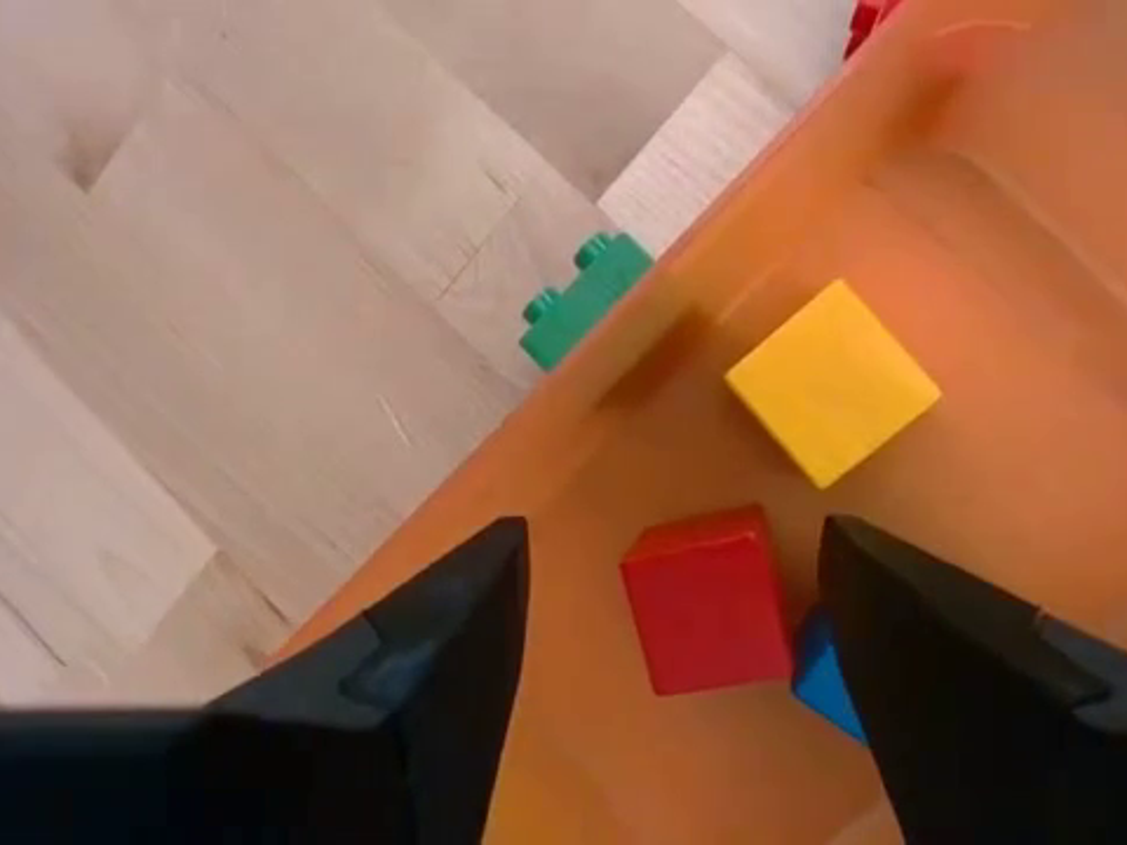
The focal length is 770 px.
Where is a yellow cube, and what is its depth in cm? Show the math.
Pixel: (829, 381)
Edge pixels: (771, 438), (891, 336)
Size in the image = √((891 - 771)² + (438 - 336)²) = 157 px
Real size ≈ 3.0 cm
Distance from the camera = focal length · real size / size in the image = 770 · 3.0 / 157 = 14.7 cm
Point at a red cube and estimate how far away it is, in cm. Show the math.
Pixel: (705, 597)
Edge pixels: (635, 619), (782, 590)
Size in the image = √((782 - 635)² + (619 - 590)²) = 150 px
Real size ≈ 3.0 cm
Distance from the camera = focal length · real size / size in the image = 770 · 3.0 / 150 = 15.4 cm
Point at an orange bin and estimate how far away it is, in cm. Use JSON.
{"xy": [1088, 308], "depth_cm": 16.5}
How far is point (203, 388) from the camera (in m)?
0.213
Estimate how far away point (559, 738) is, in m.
0.199
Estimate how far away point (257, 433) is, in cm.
21.1
